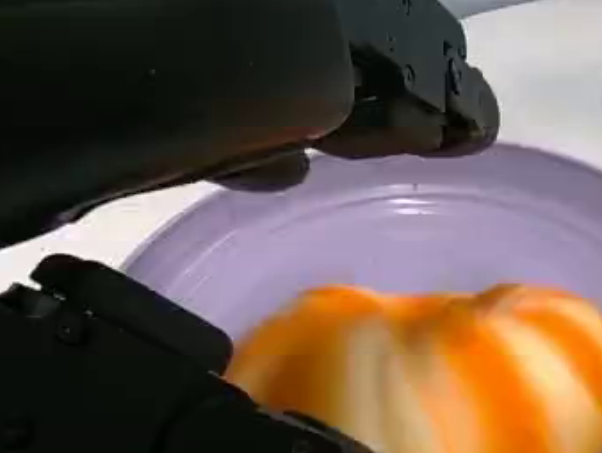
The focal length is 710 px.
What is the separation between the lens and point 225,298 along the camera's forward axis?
0.856ft

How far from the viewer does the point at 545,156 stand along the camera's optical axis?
267 mm

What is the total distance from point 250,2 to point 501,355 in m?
0.109

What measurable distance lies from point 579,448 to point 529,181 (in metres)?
0.140

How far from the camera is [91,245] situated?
1.050ft

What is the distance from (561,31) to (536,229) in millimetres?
218

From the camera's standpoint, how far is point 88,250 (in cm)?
31.8

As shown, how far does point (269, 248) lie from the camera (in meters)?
0.280

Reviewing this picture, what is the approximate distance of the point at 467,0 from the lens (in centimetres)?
47.6

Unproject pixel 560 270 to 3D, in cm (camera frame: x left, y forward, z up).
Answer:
(-9.3, 24.5, -1.6)

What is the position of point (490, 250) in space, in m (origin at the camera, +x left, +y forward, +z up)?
(-0.071, 0.260, -0.009)

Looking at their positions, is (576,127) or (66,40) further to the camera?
(576,127)

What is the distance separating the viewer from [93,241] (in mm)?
323

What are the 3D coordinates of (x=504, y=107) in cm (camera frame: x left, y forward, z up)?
(-10.5, 36.3, 6.1)

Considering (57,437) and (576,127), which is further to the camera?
(576,127)

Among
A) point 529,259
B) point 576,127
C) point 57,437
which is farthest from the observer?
point 576,127

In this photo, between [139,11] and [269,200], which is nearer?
[139,11]

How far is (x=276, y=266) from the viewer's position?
0.893 feet

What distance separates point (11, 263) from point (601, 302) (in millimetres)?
246

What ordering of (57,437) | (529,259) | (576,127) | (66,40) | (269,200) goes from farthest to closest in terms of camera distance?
(576,127)
(269,200)
(529,259)
(57,437)
(66,40)

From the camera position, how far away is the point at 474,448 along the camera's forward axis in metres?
0.146

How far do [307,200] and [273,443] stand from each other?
0.654 ft
